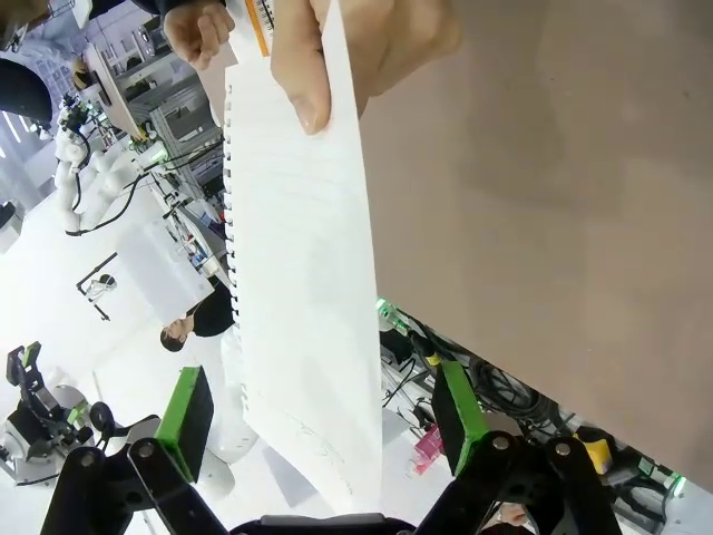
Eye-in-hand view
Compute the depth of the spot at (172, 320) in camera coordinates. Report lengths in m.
2.910
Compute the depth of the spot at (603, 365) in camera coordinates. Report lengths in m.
0.336
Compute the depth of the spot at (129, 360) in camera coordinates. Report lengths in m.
2.933
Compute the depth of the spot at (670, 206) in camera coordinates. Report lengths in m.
0.201
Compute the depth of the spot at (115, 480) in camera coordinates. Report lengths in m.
0.081
